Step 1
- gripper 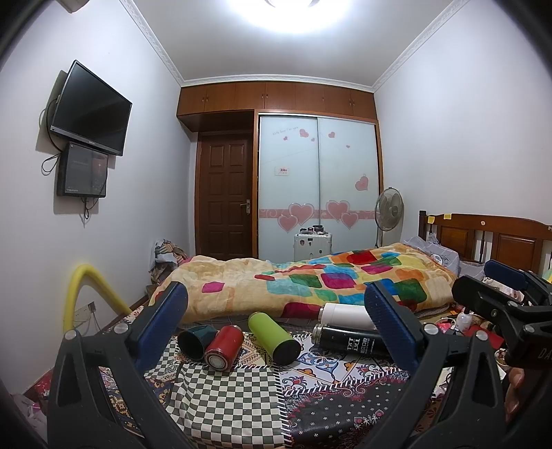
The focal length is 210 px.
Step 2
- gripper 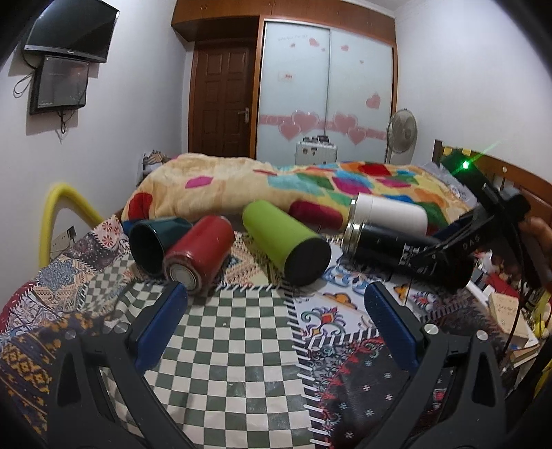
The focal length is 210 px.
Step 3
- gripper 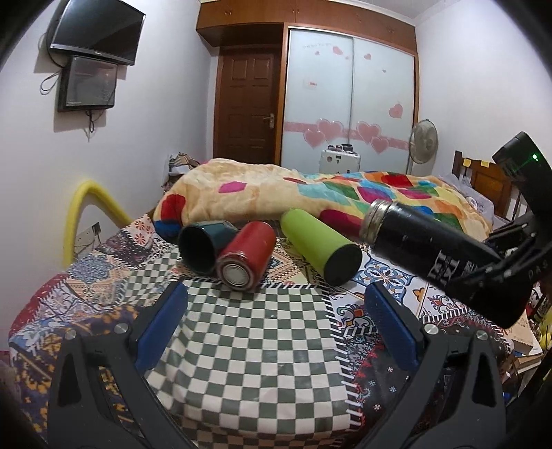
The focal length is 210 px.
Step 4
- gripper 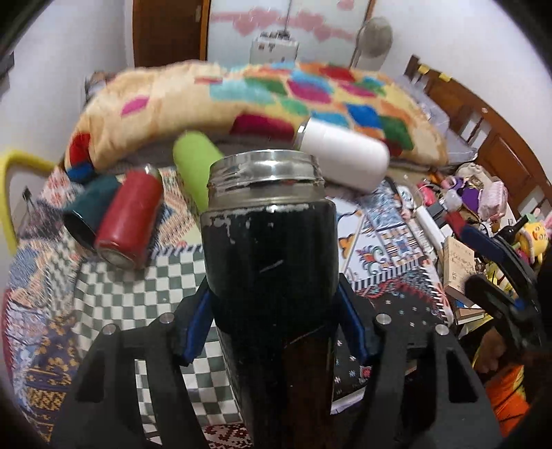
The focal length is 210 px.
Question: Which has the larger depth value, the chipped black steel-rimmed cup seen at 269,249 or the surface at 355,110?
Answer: The surface at 355,110 sits farther back.

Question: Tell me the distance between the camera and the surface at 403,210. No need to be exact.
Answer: Approximately 32 cm.

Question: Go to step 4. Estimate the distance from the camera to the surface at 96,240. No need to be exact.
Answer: 16 cm or so.

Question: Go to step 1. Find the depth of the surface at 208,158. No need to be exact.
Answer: Its depth is about 291 cm.

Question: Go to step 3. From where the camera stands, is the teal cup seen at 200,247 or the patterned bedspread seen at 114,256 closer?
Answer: The teal cup is nearer the lens.

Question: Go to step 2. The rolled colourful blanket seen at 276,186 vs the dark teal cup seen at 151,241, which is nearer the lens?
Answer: I'd say the dark teal cup.

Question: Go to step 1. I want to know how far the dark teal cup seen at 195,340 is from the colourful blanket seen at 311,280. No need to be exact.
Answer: I get 65 cm.

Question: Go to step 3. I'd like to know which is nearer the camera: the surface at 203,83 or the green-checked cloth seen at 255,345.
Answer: the green-checked cloth seen at 255,345

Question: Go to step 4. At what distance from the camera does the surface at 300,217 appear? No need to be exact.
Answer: It's roughly 8 cm from the lens.

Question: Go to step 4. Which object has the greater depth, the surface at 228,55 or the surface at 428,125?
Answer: That's the surface at 228,55.

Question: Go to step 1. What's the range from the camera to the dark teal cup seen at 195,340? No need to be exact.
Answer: Around 39 cm.

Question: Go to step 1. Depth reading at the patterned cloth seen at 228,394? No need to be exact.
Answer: Estimated at 28 cm.

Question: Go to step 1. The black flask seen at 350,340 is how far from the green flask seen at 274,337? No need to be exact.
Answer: About 16 cm.

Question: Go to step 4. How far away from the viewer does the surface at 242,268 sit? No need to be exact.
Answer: Its depth is about 8 cm.

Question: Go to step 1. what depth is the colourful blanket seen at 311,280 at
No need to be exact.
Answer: It's about 95 cm away.

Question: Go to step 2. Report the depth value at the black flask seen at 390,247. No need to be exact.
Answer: Close to 25 cm.

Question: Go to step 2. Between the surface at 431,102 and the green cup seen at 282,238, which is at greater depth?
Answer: The more distant is the surface at 431,102.

